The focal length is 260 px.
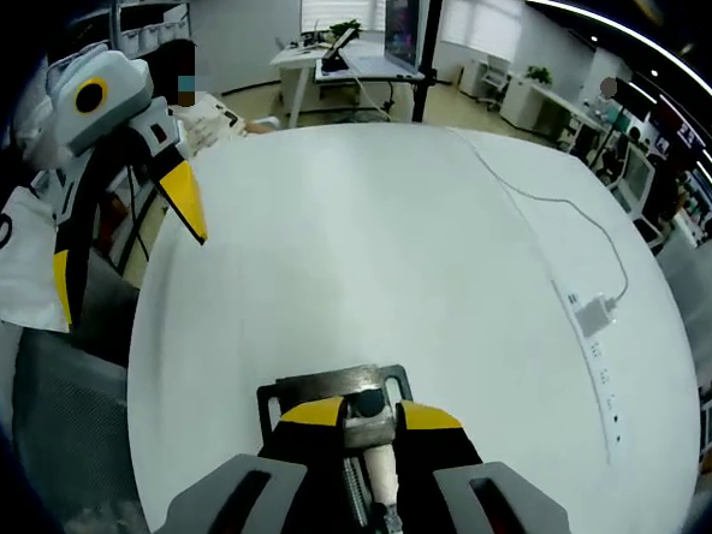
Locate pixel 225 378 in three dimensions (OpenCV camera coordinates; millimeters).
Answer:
(-126, 105, 206)

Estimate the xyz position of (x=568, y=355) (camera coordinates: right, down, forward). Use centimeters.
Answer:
(26.5, 10.7, 22.3)

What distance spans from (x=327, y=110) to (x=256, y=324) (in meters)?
2.754

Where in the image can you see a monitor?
(401, 27)

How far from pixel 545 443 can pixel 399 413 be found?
0.234 metres

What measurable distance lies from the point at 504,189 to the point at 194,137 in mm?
869

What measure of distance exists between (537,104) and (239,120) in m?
3.646

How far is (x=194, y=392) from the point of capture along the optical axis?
0.193 metres

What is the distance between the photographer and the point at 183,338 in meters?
0.224

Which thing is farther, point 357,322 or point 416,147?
point 416,147

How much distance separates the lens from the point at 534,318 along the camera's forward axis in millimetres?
254

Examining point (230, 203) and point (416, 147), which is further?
point (416, 147)

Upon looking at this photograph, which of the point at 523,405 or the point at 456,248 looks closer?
the point at 523,405

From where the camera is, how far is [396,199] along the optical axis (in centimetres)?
35.6

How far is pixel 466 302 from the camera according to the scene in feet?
0.867

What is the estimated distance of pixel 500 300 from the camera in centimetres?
26.7

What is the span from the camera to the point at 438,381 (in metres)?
0.214

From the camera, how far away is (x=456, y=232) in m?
0.325
